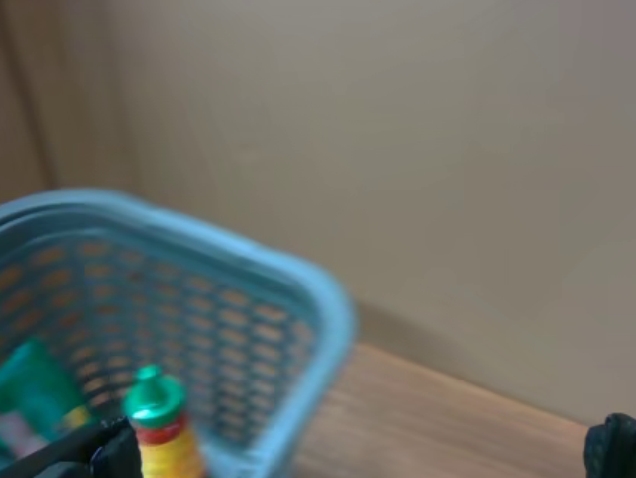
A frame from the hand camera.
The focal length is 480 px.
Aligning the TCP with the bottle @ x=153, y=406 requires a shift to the left.
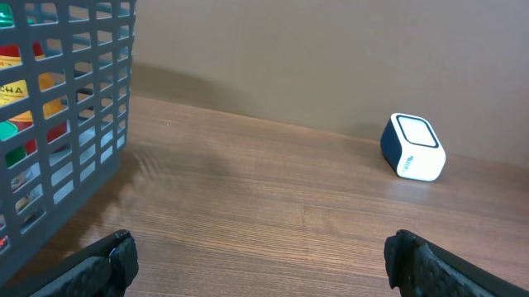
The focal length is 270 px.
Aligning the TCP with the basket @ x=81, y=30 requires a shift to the left.
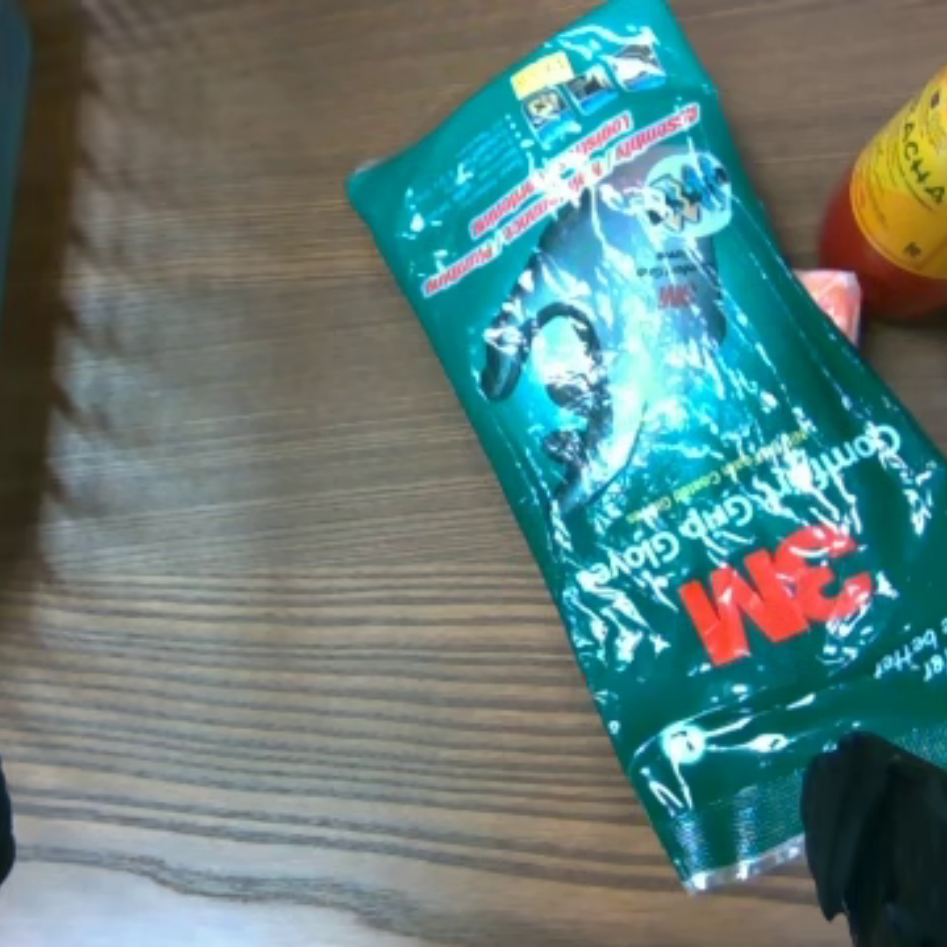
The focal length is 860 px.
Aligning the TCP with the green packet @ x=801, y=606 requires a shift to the right.
